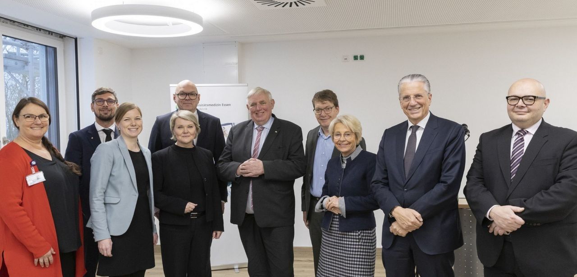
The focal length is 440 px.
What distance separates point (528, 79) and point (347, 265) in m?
1.52

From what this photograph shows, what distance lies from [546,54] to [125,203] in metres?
5.10

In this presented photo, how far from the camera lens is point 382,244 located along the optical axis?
8.80ft

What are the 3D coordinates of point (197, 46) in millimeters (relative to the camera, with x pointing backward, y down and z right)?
(-6102, -1296, -1280)

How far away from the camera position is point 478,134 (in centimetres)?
549

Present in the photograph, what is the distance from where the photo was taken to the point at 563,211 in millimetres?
2225

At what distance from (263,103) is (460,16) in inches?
102

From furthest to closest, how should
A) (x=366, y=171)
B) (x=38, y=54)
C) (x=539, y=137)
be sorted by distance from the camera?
(x=38, y=54) > (x=366, y=171) > (x=539, y=137)

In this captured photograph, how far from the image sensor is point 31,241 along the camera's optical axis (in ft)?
7.94

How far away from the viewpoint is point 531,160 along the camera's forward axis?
2320 mm

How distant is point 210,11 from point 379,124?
270cm

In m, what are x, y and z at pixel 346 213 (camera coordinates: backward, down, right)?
(-2.76, 0.48, 0.37)

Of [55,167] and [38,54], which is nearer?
[55,167]

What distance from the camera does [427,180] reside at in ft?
8.16

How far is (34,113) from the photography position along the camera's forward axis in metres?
2.60

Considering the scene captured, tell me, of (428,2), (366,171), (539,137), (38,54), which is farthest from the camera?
(38,54)

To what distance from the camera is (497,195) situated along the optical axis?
2418 mm

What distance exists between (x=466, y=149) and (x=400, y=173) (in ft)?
11.0

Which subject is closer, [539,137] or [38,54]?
[539,137]

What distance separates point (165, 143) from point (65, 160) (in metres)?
0.86

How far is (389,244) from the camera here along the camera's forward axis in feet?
8.52

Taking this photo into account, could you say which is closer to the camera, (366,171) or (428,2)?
(366,171)

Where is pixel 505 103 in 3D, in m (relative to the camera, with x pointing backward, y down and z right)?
(-5.37, -0.43, 2.67)
